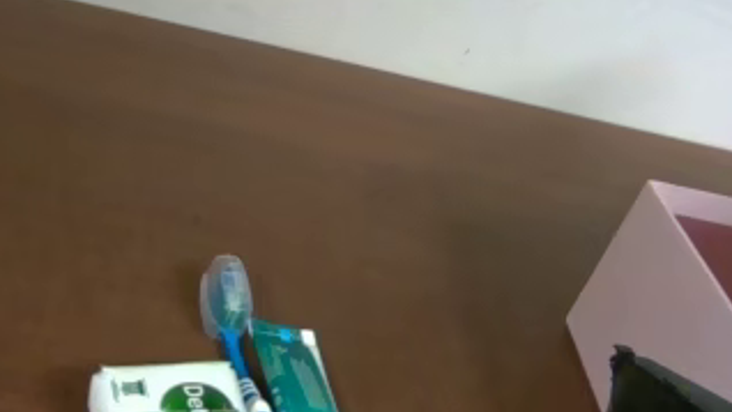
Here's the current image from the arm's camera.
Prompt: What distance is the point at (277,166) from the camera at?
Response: 46.8 cm

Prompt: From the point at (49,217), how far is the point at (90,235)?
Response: 2.5 cm

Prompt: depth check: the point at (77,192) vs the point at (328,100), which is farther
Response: The point at (328,100)

